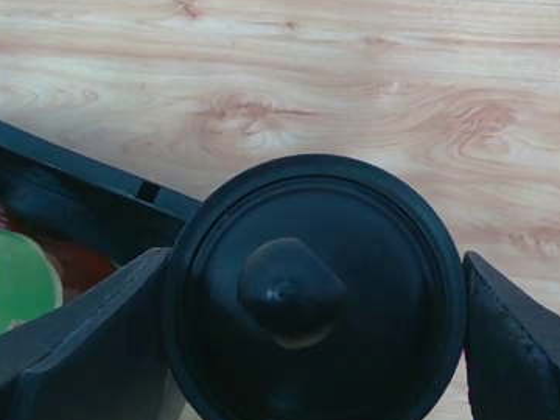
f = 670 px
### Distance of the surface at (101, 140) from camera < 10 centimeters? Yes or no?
No.

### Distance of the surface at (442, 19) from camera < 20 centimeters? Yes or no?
No.

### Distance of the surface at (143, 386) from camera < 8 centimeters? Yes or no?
No.

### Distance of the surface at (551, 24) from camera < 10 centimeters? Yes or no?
No.

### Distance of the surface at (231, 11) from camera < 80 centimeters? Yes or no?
Yes.

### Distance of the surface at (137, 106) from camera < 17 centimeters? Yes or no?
No.

